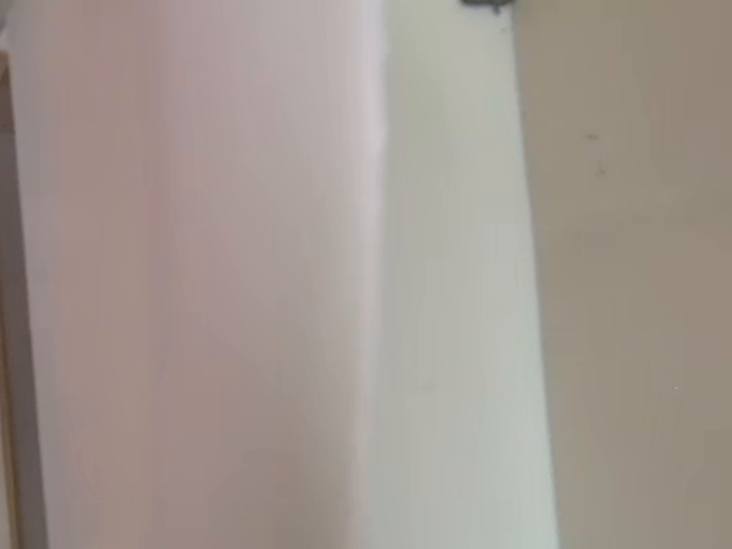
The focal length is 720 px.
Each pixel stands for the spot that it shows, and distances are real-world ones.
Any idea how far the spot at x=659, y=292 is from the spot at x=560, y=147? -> Straight-line distance, the spot at x=659, y=292 to the spot at x=560, y=147: 2.6 cm.
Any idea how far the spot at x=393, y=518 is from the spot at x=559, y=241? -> Straight-line distance, the spot at x=393, y=518 to the spot at x=559, y=241: 5.1 cm.
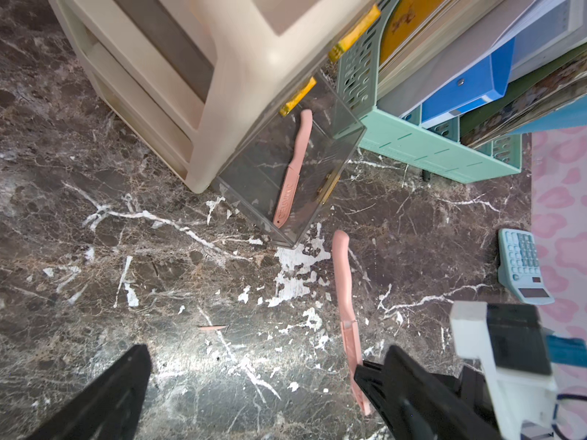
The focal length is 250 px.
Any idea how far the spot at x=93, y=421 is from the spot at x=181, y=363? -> Straight-line distance, the spot at x=93, y=421 to the spot at x=181, y=363: 26.5 cm.
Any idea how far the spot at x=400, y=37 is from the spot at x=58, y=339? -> Straight-line distance, the spot at x=400, y=37 to the spot at x=58, y=339: 49.8 cm.
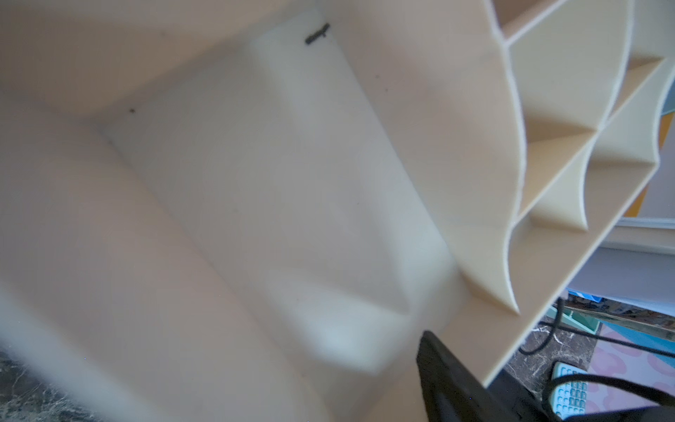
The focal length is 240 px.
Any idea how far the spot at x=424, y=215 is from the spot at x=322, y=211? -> Straight-line distance, the spot at x=424, y=215 to the spot at x=322, y=211: 4.6 cm.
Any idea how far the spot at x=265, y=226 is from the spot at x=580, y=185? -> Straight-line distance, the spot at x=265, y=226 to the spot at x=580, y=185: 13.3 cm.
